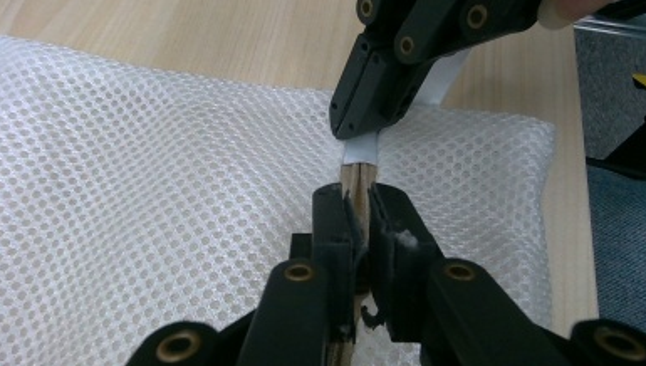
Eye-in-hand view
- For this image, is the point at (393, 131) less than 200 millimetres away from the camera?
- yes
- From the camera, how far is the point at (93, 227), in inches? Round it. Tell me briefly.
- Along the camera's viewing axis, the point at (93, 227) is 5 inches out.
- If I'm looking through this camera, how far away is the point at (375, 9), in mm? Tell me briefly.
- The point at (375, 9) sits 108 millimetres from the camera.
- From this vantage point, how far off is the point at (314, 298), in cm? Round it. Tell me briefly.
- In camera coordinates, the point at (314, 298) has a depth of 6 centimetres.
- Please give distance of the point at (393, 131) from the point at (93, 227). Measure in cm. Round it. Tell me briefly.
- The distance from the point at (393, 131) to the point at (93, 227) is 12 centimetres.
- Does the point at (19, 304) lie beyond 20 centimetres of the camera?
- no
